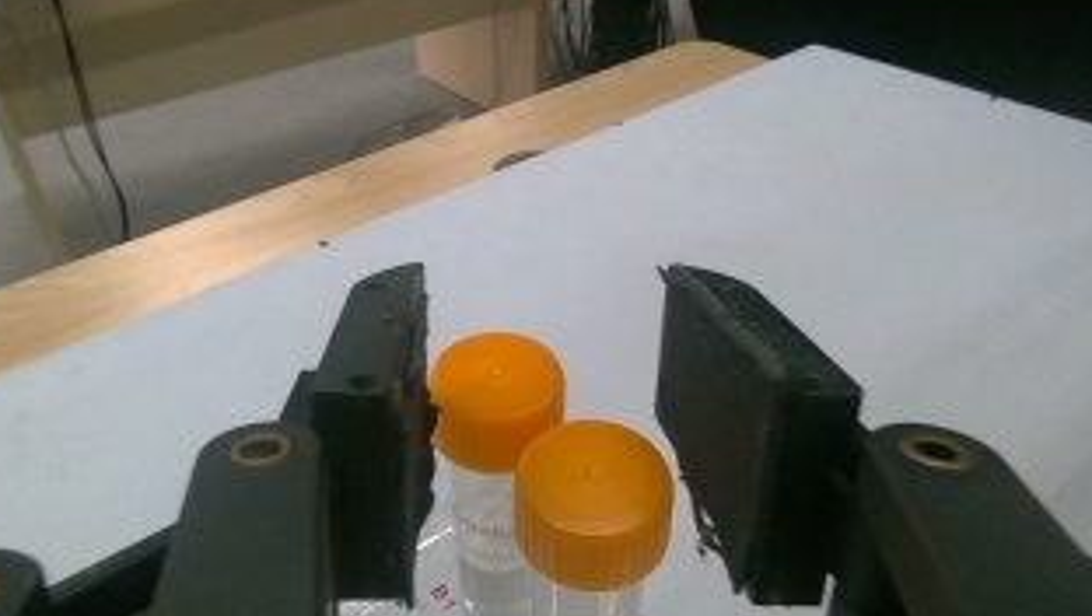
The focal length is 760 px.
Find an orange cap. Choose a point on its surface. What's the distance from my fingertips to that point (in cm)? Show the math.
Where the fingertips would meet: at (535, 331), depth ≈ 11.2 cm
Orange cap: at (596, 488), depth ≈ 9.7 cm
Ahead = object depth - fingertip depth = 9.7 - 11.2 = -1.5 cm
Right of the fingertips ≈ 0.6 cm
Down from the fingertips ≈ 2.0 cm
Straight-line distance = √(ahead² + right² + down²) = √((-1.5)² + 0.6² + 2.0²) = 2.6 cm
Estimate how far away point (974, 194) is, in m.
0.378
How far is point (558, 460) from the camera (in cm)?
10.0
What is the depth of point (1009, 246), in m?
0.341
